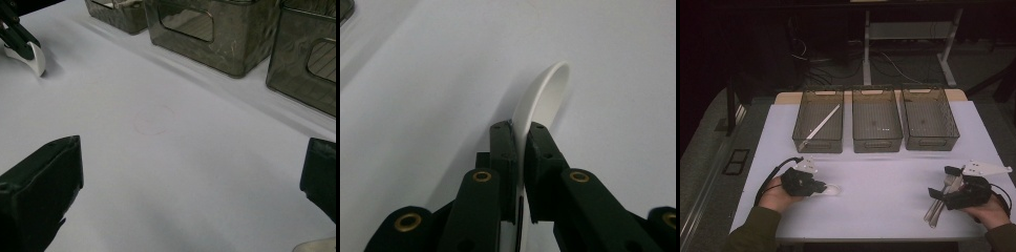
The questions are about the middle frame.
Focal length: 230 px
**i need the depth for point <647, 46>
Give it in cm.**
approx. 16.3 cm

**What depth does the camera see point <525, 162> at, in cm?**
approx. 8.9 cm

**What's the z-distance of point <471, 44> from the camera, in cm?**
approx. 14.6 cm

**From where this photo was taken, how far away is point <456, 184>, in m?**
approx. 0.115 m

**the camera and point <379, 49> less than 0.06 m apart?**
no

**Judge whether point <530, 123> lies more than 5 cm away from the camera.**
yes

